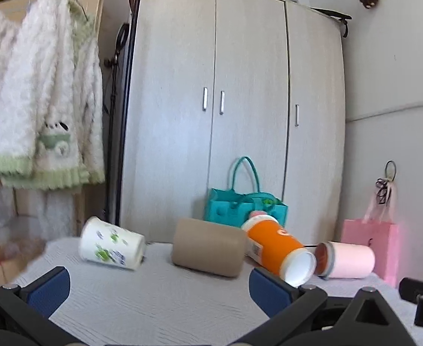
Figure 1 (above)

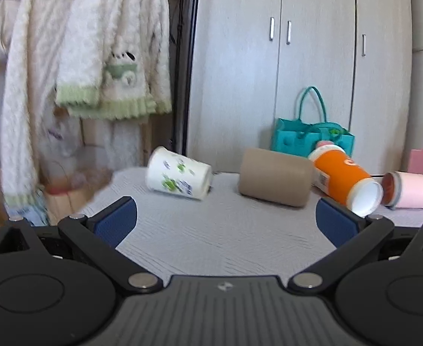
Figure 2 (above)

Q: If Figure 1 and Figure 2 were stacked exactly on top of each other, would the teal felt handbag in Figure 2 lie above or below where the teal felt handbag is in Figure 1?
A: above
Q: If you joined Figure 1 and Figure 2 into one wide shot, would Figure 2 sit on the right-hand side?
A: no
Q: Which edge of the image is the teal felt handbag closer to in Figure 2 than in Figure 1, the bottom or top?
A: top
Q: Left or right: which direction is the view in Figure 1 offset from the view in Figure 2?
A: right
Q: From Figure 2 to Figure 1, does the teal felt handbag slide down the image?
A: yes
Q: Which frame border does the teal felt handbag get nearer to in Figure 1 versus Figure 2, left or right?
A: left
